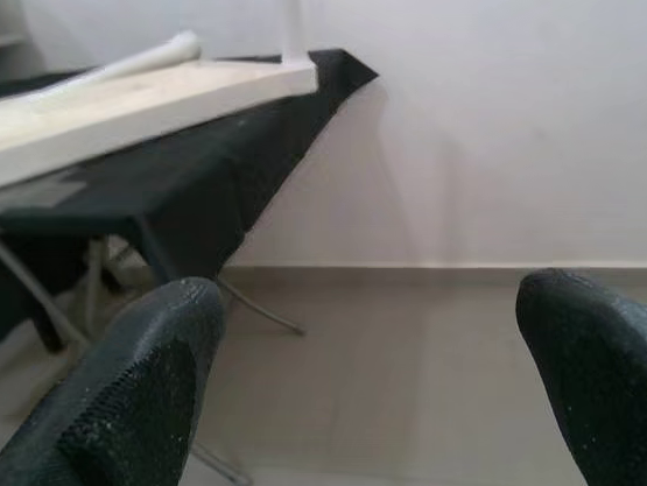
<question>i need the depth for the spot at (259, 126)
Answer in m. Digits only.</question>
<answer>0.59</answer>
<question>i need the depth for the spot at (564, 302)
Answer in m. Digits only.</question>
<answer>0.08</answer>
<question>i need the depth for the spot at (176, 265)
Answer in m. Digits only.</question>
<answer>0.42</answer>
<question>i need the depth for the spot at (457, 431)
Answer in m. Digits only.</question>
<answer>0.89</answer>
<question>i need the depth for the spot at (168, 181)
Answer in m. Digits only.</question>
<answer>0.44</answer>
